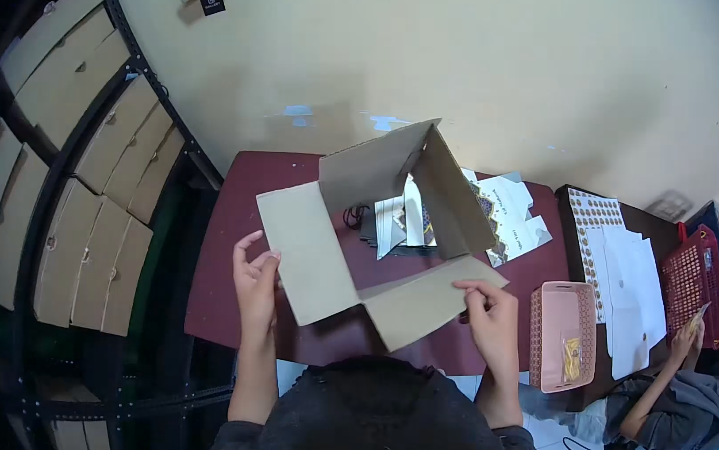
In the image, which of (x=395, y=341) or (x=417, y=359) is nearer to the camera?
(x=395, y=341)

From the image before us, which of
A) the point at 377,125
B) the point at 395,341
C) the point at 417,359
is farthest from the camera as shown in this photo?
the point at 377,125

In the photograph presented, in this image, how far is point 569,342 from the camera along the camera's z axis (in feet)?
1.920

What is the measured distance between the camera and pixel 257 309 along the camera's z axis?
321mm

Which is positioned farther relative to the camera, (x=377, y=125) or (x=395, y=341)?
(x=377, y=125)

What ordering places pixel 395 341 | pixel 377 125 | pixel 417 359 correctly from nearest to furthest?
pixel 395 341
pixel 417 359
pixel 377 125

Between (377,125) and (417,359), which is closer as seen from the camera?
(417,359)

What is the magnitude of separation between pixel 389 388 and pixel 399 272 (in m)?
0.461

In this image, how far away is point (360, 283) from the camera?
2.588ft

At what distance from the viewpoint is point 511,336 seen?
0.280m

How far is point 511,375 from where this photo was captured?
276 millimetres

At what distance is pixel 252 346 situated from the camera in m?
0.319

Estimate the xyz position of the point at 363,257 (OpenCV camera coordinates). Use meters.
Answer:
(0.011, 0.095, 0.779)

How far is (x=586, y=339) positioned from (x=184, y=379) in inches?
56.14

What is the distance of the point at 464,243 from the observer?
42.8cm

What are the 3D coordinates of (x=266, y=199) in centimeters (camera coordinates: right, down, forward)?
(-13.8, -3.8, 38.4)

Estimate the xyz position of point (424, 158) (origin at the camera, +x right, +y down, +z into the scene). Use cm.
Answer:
(11.4, -11.9, 46.2)

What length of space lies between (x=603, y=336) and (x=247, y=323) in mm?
975

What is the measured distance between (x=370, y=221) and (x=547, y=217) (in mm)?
613

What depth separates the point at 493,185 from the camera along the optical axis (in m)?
0.823

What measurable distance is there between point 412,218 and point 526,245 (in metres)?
0.389

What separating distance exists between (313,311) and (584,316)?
0.826m

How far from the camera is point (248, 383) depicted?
31.7 cm
